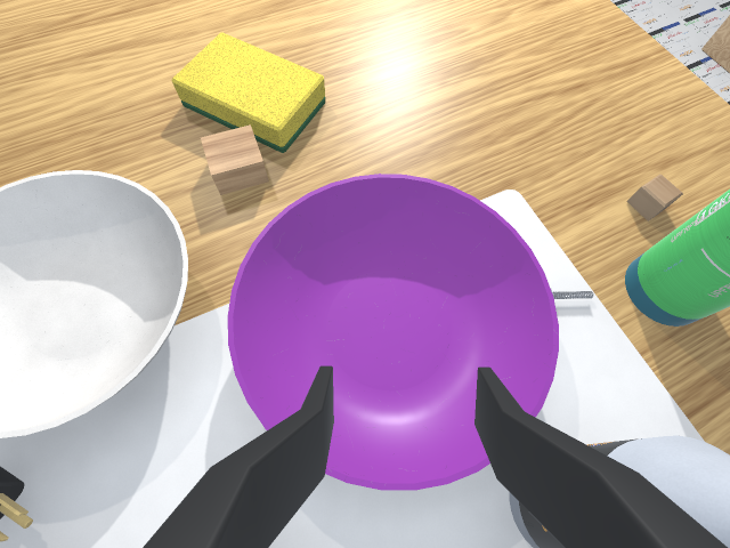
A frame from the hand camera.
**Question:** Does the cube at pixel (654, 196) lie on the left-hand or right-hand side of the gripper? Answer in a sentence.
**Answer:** Relative to the gripper, the cube at pixel (654, 196) is on the right.

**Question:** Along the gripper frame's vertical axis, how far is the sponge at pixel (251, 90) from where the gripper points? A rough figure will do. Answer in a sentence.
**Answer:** Aligning the fingers with the sponge at pixel (251, 90), as seen in the wrist camera, takes a vertical move of 5 inches up.

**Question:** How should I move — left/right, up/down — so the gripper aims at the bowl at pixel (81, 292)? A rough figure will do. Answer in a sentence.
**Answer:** Relative to where the gripper currently aims, the bowl at pixel (81, 292) lies 8 inches to the left and 0 inches up.

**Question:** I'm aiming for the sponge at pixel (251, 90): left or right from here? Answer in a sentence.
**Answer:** Relative to my fingers, the sponge at pixel (251, 90) is on my left.

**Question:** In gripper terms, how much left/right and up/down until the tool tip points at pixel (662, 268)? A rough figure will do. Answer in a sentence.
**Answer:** To face pixel (662, 268) head-on, the hand should translate 7 inches to the right and 1 inch up.

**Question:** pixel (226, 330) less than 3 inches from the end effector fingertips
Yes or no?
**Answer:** No.

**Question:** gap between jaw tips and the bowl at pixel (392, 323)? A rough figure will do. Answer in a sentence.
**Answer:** Measured at the fingertips, my distance to the bowl at pixel (392, 323) is 5 inches.

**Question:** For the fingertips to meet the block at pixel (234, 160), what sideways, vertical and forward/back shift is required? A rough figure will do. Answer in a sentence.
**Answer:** To bring the fingertips to the block at pixel (234, 160), the gripper must move 4 inches to the left, 3 inches up and 7 inches forward.

